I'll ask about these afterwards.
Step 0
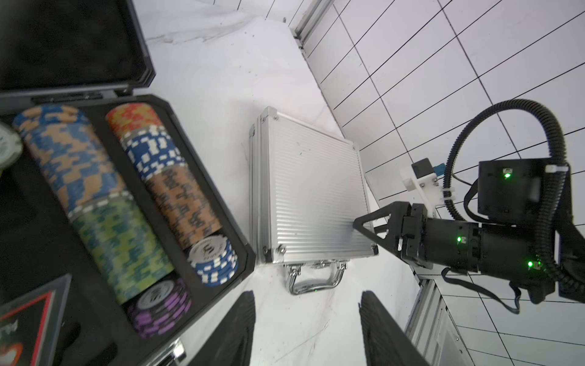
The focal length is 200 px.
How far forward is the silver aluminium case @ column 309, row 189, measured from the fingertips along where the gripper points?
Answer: Measured along the approach axis, the fingertips are short of the silver aluminium case @ column 309, row 189 by 200 mm.
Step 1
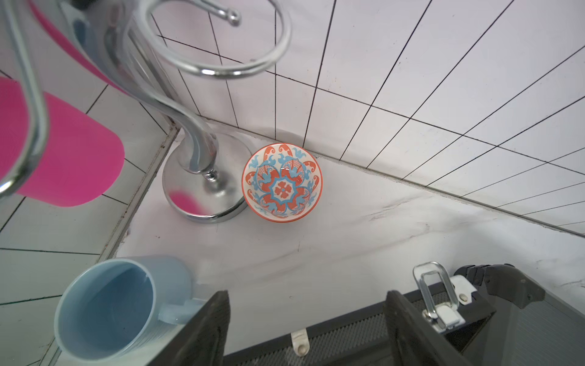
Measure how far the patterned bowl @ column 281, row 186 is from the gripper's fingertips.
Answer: Distance from the claw tips to the patterned bowl @ column 281, row 186 is estimated at 257 mm.
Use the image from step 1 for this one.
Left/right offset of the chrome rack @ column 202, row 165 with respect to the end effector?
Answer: The lateral shift required before the jaws line up with the chrome rack @ column 202, row 165 is 129 mm to the left.
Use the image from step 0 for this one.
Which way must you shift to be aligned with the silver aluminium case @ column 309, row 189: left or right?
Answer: To grasp the silver aluminium case @ column 309, row 189, the jaws have to slide right.
